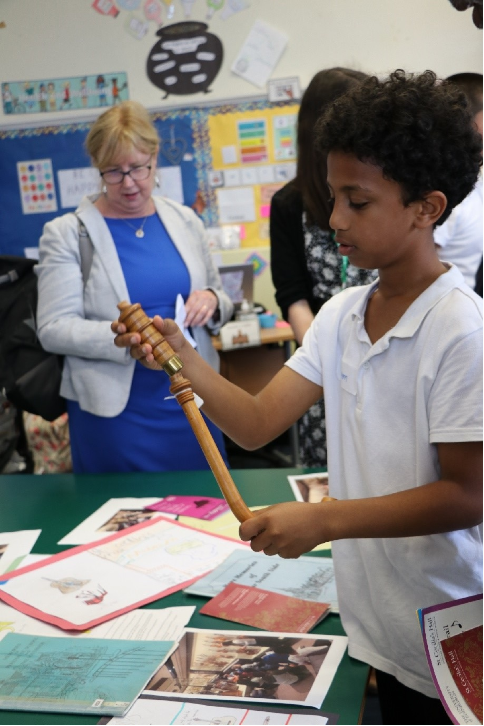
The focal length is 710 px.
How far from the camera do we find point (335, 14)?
134 inches

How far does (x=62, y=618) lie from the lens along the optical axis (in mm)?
1001

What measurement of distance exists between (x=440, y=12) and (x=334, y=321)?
2.95 meters

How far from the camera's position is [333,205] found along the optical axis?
915 millimetres

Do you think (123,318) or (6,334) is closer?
(123,318)

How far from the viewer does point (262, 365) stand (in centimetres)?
321

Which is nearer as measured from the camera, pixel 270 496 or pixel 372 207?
pixel 372 207

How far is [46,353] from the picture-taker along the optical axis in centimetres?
185

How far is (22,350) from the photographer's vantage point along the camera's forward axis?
1.89 metres

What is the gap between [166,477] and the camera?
154 cm

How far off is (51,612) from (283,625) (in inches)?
13.2

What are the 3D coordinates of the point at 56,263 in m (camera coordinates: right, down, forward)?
(-0.45, -0.24, 1.71)

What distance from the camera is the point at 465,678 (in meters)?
0.62

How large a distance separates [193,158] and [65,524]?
2.65 meters

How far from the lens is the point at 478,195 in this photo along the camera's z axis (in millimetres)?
1775

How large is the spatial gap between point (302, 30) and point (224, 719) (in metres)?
3.33

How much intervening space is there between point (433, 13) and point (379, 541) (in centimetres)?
319

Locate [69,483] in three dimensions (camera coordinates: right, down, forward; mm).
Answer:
(-378, 264, 1550)

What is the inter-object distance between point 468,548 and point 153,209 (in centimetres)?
125

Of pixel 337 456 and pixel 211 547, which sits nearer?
pixel 337 456

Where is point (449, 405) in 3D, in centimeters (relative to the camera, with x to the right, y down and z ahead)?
(23, 5, 79)

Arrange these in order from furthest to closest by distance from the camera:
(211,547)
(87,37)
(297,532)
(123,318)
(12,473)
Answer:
(87,37)
(12,473)
(211,547)
(123,318)
(297,532)

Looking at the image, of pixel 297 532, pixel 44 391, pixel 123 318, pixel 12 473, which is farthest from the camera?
pixel 12 473
